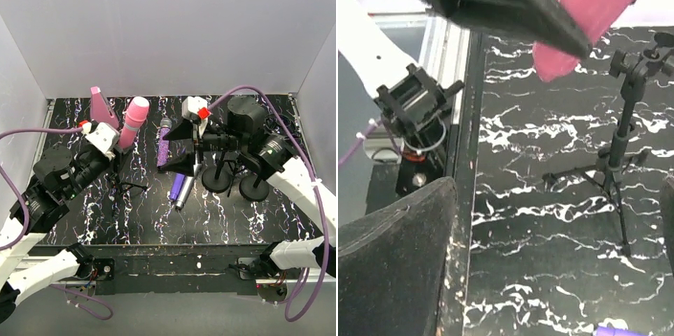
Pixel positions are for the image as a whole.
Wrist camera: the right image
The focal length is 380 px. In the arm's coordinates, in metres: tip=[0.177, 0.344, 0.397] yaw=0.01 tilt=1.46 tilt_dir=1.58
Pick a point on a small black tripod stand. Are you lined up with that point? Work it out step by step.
Small black tripod stand: at (621, 161)
Spot straight below the gripper: (553, 324)
Offset right in the image ~ 0.081 m
Offset up in the image ~ 0.166 m
Image right, in the arm's axes = (cos(yaw), sin(yaw)) = (cos(0.01), sin(0.01)) = (1.000, 0.010)
Image up, in the arm's axes = (-sin(yaw), cos(yaw)) = (-0.010, 1.000)
Move = offset right * image right + offset up * image up = 0.081 * (1.000, 0.010) + 0.166 * (-0.010, 1.000) = (0.079, 0.167) m
Target = tip + move = (0.177, 0.344) + (0.079, 0.167) = (0.256, 0.511) m
Length of the move = sqrt(0.079**2 + 0.167**2) = 0.185 m
Lined up (within 0.02 m)? 0.185 >= 0.02, so no
